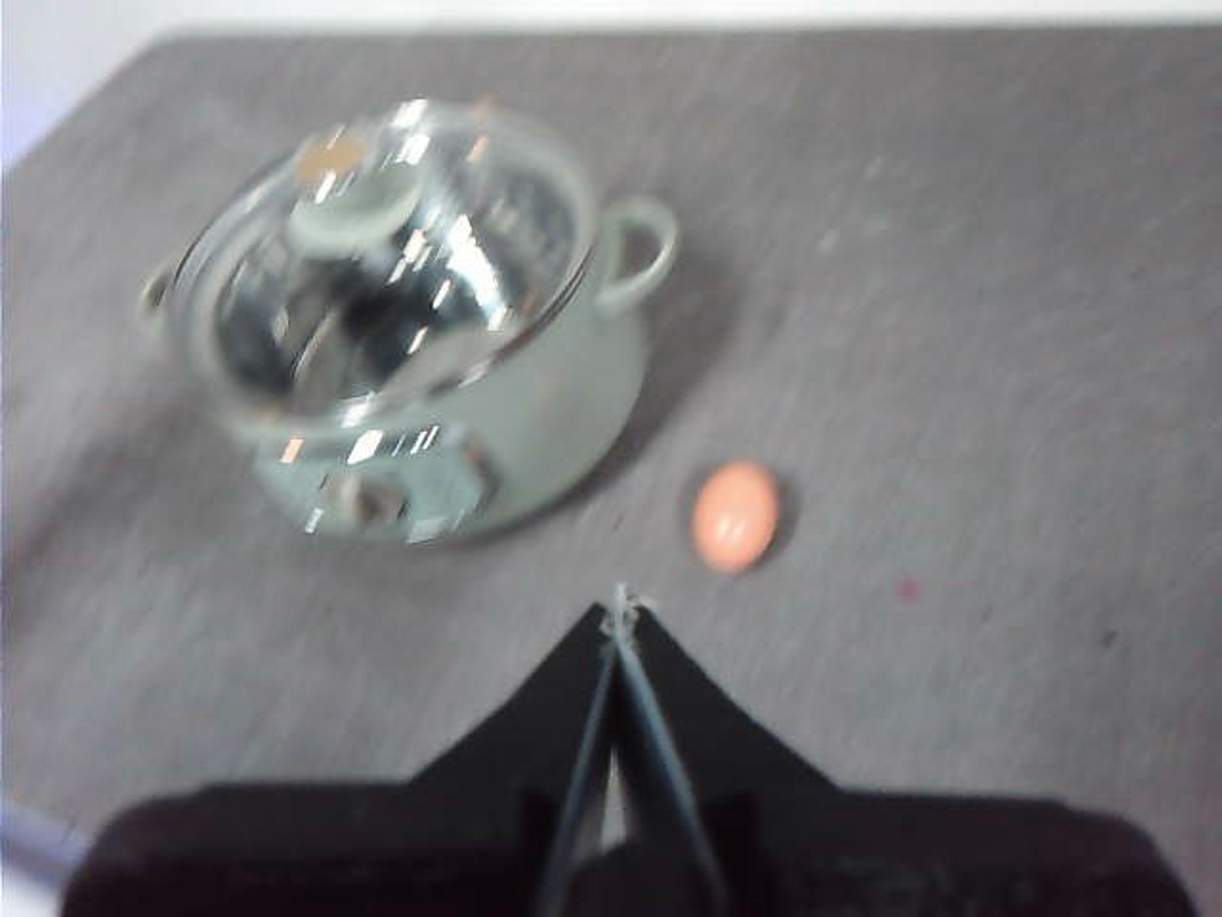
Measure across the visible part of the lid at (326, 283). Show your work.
Actual size ~ 22.9 cm
Opposite edges: (180, 340), (586, 183)
Size in the image = sqrt((586 - 180)**2 + (340 - 183)**2) = 435 px
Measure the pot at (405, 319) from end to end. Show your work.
Actual size ~ 22.0 cm
Opposite edges: (312, 138), (568, 486)
Size in the image = sqrt((568 - 312)**2 + (486 - 138)**2) = 432 px
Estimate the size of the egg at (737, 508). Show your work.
Actual size ~ 5.7 cm
Opposite edges: (722, 569), (748, 464)
Size in the image = sqrt((748 - 722)**2 + (569 - 464)**2) = 108 px
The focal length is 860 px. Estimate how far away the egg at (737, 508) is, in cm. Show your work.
Distance from the camera = focal length * actual size / size in the image = 860 * 5.7 / 108 = 45.4 cm
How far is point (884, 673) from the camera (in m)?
0.411
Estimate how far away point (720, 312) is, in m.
0.561
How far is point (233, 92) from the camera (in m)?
0.859
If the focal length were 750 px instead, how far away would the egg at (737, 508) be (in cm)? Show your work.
Distance from the camera = focal length * actual size / size in the image = 750 * 5.7 / 108 = 39.6 cm
